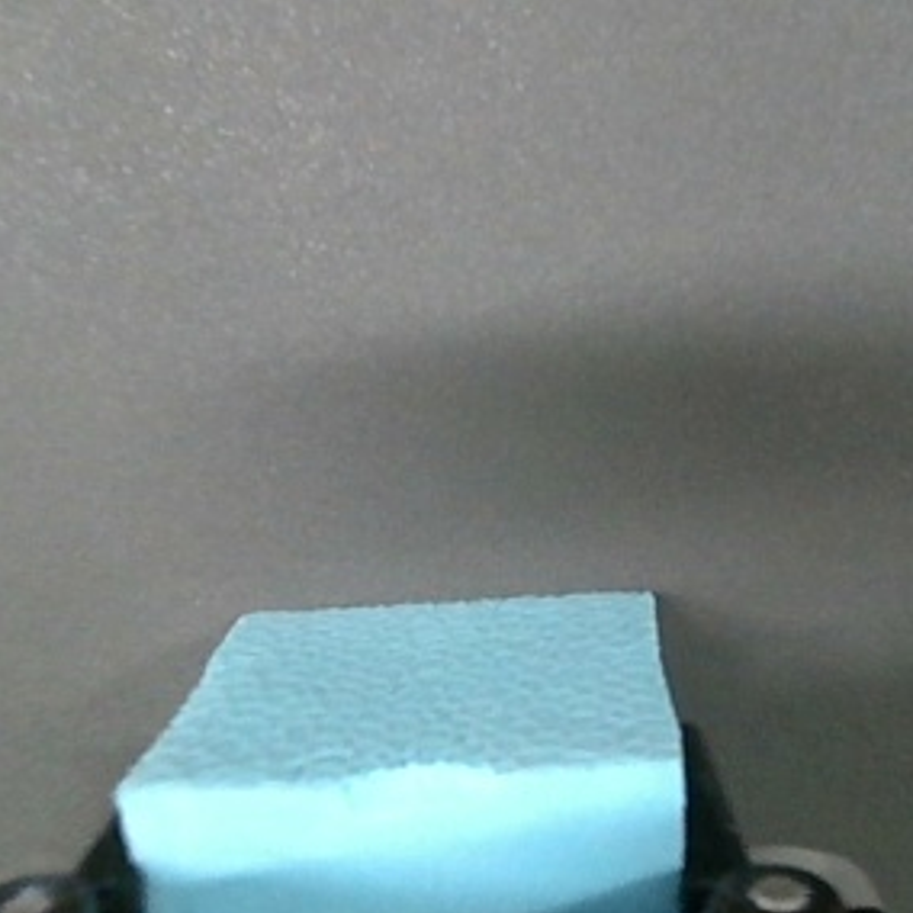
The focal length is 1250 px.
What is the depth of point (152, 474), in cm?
17.2
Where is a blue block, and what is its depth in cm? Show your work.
Position in the image: (403, 824)
Edges: (136, 861), (679, 861)
Size in pixels = 679 - 136 = 543 px
Real size ≈ 5.5 cm
Depth = focal length × real size / size in pixels = 1250 × 5.5 / 543 = 12.7 cm
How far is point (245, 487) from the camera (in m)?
0.172
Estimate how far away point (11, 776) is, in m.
0.177
